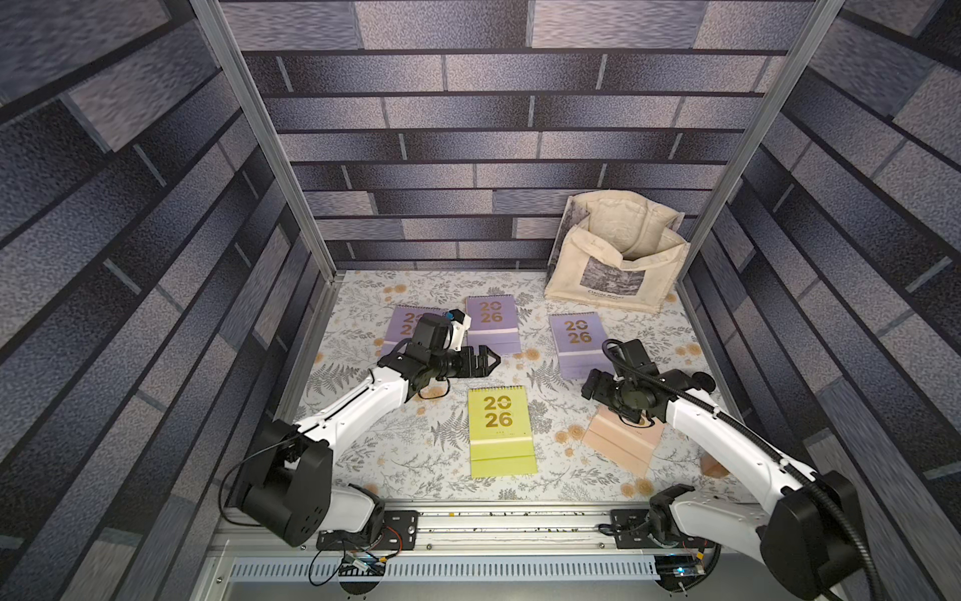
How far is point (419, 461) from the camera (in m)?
0.851
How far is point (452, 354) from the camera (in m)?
0.752
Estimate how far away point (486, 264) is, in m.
1.259
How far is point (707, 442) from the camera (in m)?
0.519
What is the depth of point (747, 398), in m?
0.942
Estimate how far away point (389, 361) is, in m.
0.627
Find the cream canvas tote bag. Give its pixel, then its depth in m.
(619, 248), 1.151 m
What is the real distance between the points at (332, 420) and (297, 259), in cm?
74.9
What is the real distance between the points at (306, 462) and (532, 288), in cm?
88.7
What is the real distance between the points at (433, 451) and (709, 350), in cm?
86.4
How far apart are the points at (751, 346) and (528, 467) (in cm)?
64.5
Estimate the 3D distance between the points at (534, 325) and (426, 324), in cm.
50.1
